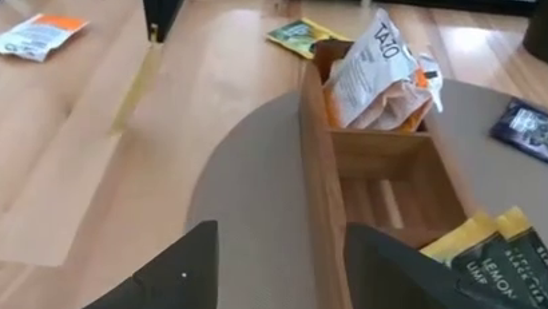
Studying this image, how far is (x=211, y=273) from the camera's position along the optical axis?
0.09 m

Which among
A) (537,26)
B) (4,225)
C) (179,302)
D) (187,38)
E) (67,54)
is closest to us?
(179,302)

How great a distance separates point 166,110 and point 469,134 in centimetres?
24.6

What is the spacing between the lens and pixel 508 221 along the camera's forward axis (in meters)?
0.20

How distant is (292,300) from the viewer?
0.765 feet

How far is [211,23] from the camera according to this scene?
0.46 m

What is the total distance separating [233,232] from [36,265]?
0.11 m

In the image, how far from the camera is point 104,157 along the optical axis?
0.978 ft

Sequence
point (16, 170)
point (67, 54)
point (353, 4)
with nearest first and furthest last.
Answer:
1. point (16, 170)
2. point (67, 54)
3. point (353, 4)

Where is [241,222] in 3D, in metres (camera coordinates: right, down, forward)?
(-0.021, 0.042, 0.268)

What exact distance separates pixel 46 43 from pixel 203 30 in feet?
0.50

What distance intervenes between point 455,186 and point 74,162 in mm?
241

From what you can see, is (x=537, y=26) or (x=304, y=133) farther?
(x=537, y=26)

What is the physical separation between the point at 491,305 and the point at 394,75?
20.7 cm

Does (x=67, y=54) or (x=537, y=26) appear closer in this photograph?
(x=67, y=54)

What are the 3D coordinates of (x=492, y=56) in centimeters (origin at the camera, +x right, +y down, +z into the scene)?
(22.7, -10.2, 46.8)

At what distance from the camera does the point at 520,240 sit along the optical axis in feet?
0.63

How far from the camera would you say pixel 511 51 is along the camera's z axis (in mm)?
482

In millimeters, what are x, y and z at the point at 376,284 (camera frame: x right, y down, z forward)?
(21, 27, 89)

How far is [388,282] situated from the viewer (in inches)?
3.30

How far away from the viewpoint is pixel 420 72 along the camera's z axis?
293 millimetres

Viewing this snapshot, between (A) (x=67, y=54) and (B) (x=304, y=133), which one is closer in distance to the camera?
(B) (x=304, y=133)

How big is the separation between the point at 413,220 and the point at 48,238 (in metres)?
0.22
